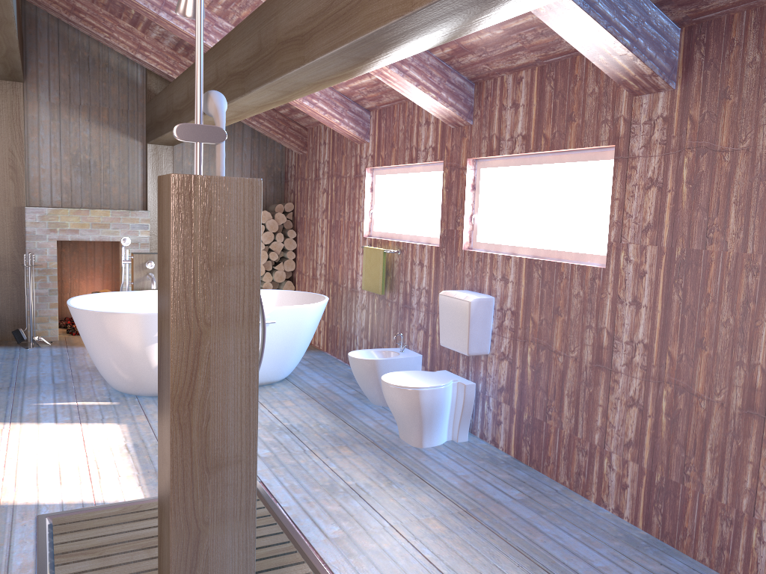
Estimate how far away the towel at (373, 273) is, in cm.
531.2
